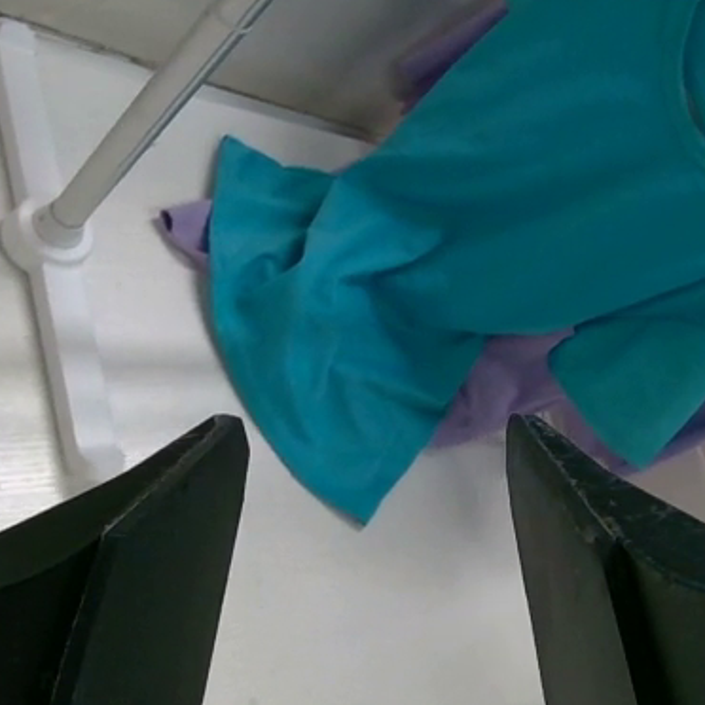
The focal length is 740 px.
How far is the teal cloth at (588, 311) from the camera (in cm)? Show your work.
Real size: about 37.9 cm
Edge pixels: (428, 96), (677, 430)
Size in pixels = sqrt((677 - 428)^2 + (430 - 96)^2) = 417 px
Depth = focal length * real size / size in pixels = 740 * 37.9 / 417 = 67.3 cm
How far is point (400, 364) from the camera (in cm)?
70.3
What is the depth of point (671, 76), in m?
0.584
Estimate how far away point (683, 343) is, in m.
0.612
